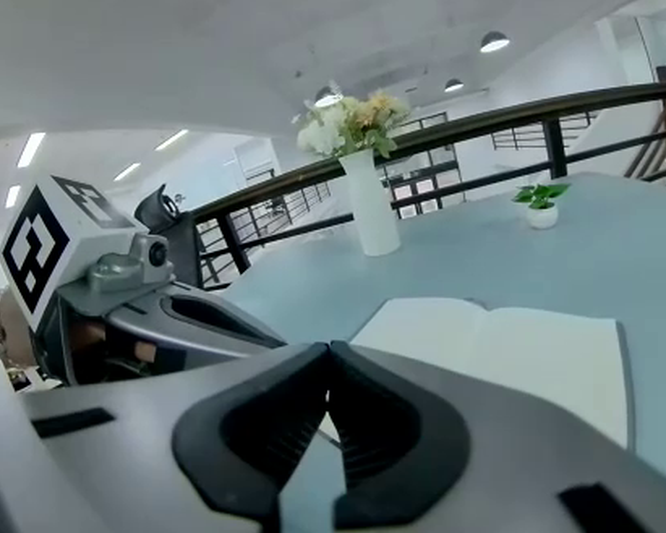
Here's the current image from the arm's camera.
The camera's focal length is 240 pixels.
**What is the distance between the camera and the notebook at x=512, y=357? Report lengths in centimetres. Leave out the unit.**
21.0

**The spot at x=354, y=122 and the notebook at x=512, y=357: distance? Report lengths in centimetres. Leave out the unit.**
46.1

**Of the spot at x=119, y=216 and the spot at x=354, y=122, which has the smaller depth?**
spot at x=119, y=216

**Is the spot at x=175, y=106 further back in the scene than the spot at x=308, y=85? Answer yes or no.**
no

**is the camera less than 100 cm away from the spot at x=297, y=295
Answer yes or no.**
yes

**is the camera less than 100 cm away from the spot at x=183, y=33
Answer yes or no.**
no

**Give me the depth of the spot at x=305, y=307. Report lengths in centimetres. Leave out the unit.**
45.4

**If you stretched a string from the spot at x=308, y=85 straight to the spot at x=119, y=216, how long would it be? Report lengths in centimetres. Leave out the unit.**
530.6

